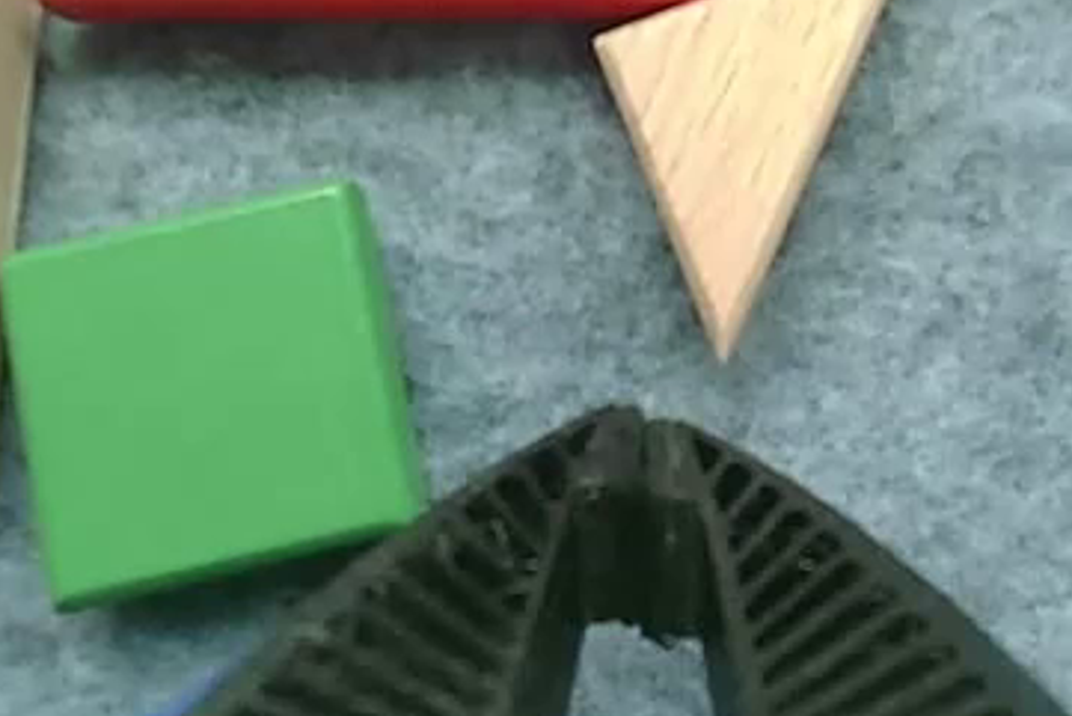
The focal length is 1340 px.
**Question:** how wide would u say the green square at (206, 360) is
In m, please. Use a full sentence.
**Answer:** The green square at (206, 360) is approximately 0.035 metres in width.

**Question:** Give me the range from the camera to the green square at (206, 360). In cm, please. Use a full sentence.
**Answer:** Looking through the camera, the green square at (206, 360) is about 12.8 centimetres away.

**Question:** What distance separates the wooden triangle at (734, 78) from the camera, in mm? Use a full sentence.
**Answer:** The wooden triangle at (734, 78) has a depth from the camera of 131 millimetres.

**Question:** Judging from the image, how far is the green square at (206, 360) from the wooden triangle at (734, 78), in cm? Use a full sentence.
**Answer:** In the real scene, the green square at (206, 360) and the wooden triangle at (734, 78) are separated by 5.7 centimetres, point to point.

